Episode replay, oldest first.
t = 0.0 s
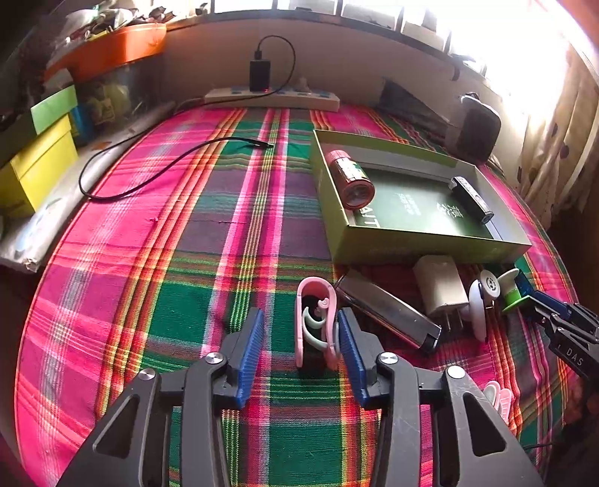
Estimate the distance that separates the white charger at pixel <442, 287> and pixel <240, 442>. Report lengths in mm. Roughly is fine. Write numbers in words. One hundred fifty-one millimetres.
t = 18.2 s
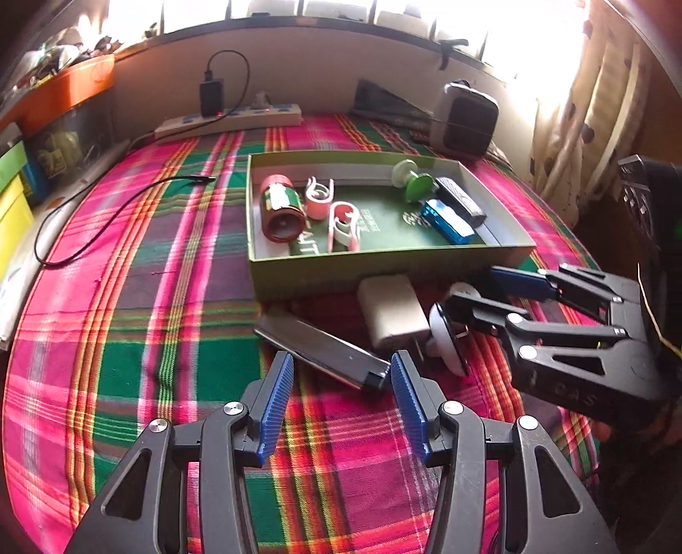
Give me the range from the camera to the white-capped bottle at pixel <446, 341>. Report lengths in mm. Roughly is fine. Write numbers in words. One hundred twenty-six millimetres.
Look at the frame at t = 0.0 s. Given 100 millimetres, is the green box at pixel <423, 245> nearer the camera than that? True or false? False.
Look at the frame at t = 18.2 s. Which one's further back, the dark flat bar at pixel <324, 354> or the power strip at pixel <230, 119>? The power strip.
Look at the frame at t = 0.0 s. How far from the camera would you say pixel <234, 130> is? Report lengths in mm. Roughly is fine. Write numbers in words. Two hundred seventy-nine millimetres.
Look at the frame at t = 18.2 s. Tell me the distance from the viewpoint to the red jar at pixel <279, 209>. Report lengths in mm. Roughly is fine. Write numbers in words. One hundred sixty-five millimetres.
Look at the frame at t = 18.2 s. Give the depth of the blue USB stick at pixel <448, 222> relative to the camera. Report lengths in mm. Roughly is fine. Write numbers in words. Two hundred sixteen millimetres.
